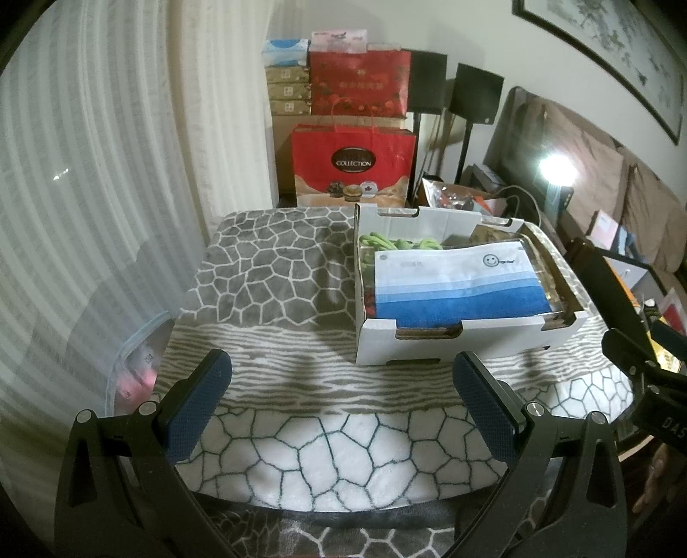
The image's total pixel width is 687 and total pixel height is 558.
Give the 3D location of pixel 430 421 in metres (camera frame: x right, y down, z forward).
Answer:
(0.074, 0.121, 0.188)

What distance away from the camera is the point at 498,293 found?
217mm

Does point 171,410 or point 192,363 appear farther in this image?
point 192,363

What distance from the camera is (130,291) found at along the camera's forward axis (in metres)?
0.367

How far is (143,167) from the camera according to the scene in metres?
0.298

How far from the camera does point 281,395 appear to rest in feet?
0.680

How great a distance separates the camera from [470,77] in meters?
0.670

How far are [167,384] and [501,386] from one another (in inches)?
10.52

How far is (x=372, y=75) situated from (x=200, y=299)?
683 millimetres

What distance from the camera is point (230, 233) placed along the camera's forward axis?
1.226ft

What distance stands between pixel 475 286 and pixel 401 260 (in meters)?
0.079

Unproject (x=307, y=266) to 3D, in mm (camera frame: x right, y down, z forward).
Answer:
(-42, -13, 324)

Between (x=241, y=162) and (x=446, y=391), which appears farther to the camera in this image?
(x=241, y=162)

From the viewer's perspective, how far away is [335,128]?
23.98 inches

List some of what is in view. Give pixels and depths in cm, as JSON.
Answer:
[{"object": "grey-and-white stone-pattern blanket", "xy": [275, 279], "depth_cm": 30.7}, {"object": "blue-and-white pouch", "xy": [454, 287], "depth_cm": 23.4}, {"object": "white cardboard box", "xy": [451, 338], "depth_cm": 19.3}]

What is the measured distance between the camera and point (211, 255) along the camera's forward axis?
1.108 ft

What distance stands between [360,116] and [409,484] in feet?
2.585

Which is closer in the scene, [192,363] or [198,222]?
[192,363]
